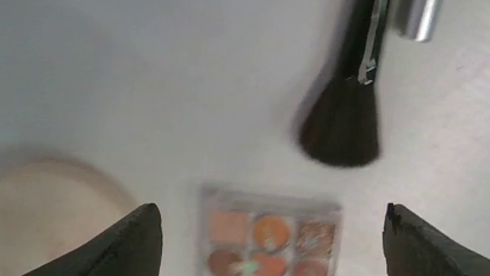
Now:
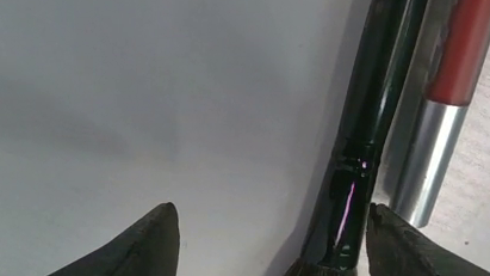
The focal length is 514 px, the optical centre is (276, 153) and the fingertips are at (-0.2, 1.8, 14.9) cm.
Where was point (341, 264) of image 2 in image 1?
[367, 78]
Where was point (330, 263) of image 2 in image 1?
[358, 78]
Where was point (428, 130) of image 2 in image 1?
out of view
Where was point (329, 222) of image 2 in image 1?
[357, 41]
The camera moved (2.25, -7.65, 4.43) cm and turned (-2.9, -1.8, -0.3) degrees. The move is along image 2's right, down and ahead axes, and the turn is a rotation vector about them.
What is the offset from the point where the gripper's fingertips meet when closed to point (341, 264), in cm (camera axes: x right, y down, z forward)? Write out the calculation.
In image 1: (367, 78)
Lens distortion: small
Corrected for the turn = (367, 78) rotated by (2.9, 1.8, 0.3) degrees = (385, 51)
Shift in y = 51 - 264 = -213 px
Pixels from centre = 51 - 153 = -102 px
Depth = (focal length * move down - pixels from centre * move ahead) / shift = (514 * (-7.65) - (-102) * 4.43) / (-213) = (-3932.1 - (-451.86)) / (-213) = -3480.24 / (-213) = 16.3 cm
Right of the camera = (x - centre x) * depth / focal length = (341 - 276) * 16.3 / 514 = 2.1 cm
Down from the camera = (y - centre y) * depth / focal length = (264 - 153) * 16.3 / 514 = 3.5 cm
Offset = (right, down, depth) - fingertips = (2.1, 3.5, 16.3) - (-0.2, 1.8, 14.9) = (2.3, 1.7, 1.4) cm
Between the fingers? no
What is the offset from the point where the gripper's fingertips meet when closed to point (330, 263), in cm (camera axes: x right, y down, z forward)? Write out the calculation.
In image 1: (358, 78)
Lens distortion: small
Corrected for the turn = (358, 78) rotated by (2.9, 1.8, 0.3) degrees = (376, 51)
Shift in y = 51 - 263 = -212 px
Pixels from centre = 51 - 153 = -102 px
Depth = (focal length * move down - pixels from centre * move ahead) / shift = (514 * (-7.65) - (-102) * 4.43) / (-212) = (-3932.1 - (-451.86)) / (-212) = -3480.24 / (-212) = 16.4 cm
Right of the camera = (x - centre x) * depth / focal length = (330 - 276) * 16.4 / 514 = 1.7 cm
Down from the camera = (y - centre y) * depth / focal length = (263 - 153) * 16.4 / 514 = 3.5 cm
Offset = (right, down, depth) - fingertips = (1.7, 3.5, 16.4) - (-0.2, 1.8, 14.9) = (1.9, 1.7, 1.5) cm
Between the fingers? no
